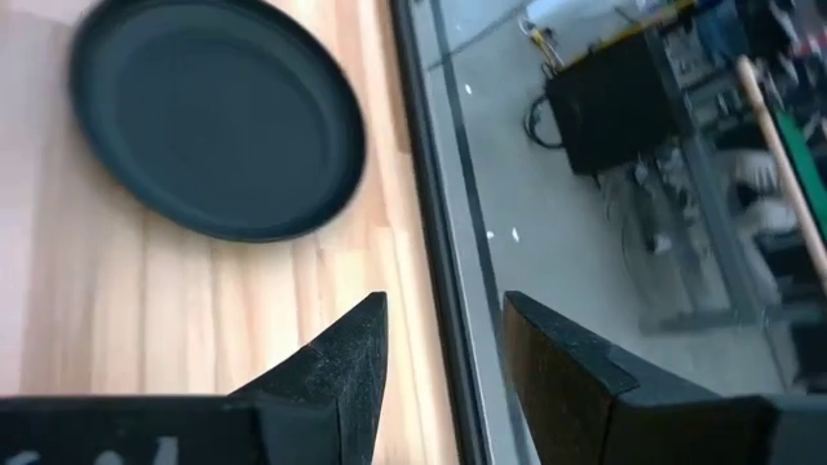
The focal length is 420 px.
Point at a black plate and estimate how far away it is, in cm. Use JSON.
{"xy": [221, 116], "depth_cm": 29.7}
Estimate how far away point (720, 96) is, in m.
2.24
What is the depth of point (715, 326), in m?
2.18
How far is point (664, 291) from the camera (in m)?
2.68
